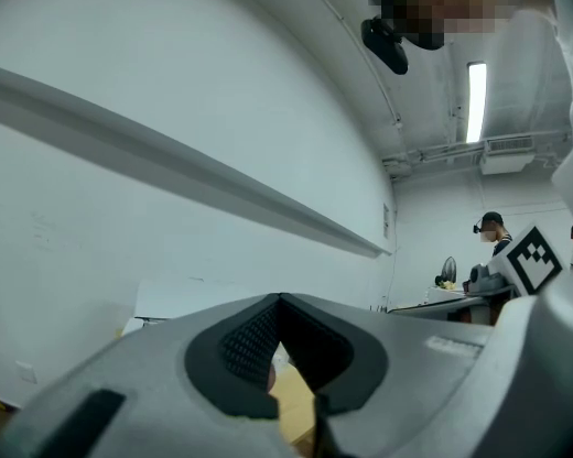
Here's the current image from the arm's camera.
From the lens, point column 365, row 244 is about 2.15 metres away.
In the real scene, point column 325, row 176 and point column 348, row 141 are separated by 0.76 metres, point to point.
Along the camera's viewing axis, point column 326, row 178 is 1.20 metres out.
The distance from the camera to point column 408, row 132 is 2.07 metres.
The depth at point column 348, row 141 is 1.58 metres.
The vector from point column 348, row 87 to point column 408, row 132 has a length of 1.31 metres.
The direct distance between point column 326, row 178 and point column 365, row 244 works out to 1.35 metres.
